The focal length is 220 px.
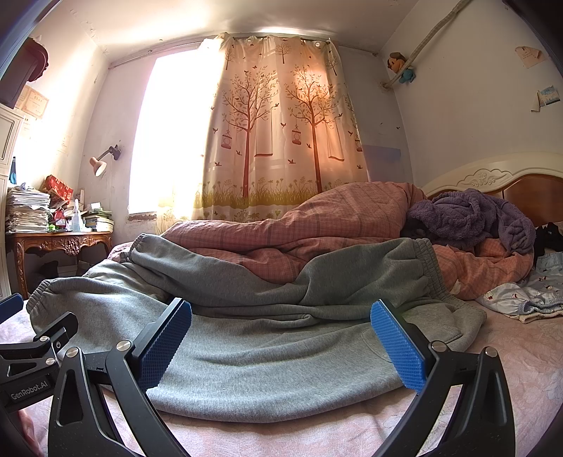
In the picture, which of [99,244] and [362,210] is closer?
[362,210]

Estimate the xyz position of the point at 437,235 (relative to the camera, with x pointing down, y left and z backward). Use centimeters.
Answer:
(-0.4, -52.0, -58.8)

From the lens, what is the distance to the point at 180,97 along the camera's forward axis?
1304 millimetres

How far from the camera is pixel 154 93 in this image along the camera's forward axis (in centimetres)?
127.8

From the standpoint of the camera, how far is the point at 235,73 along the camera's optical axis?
4.482 feet

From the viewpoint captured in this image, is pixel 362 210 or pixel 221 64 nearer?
pixel 362 210

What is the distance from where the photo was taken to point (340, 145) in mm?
1418

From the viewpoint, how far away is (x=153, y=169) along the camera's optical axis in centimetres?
131.2

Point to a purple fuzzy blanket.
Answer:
(471, 217)

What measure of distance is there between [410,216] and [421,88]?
1439 millimetres

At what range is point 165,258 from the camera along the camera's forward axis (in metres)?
0.467

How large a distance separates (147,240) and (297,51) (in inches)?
74.18

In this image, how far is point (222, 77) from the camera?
130.7 cm

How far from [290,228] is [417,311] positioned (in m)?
0.329

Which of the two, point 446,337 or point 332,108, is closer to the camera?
point 446,337

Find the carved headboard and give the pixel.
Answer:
[492,175]

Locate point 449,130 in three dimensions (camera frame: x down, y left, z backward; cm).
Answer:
(-76.1, -119.3, -105.0)

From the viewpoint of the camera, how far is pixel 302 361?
0.257 meters

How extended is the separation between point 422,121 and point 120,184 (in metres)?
2.454
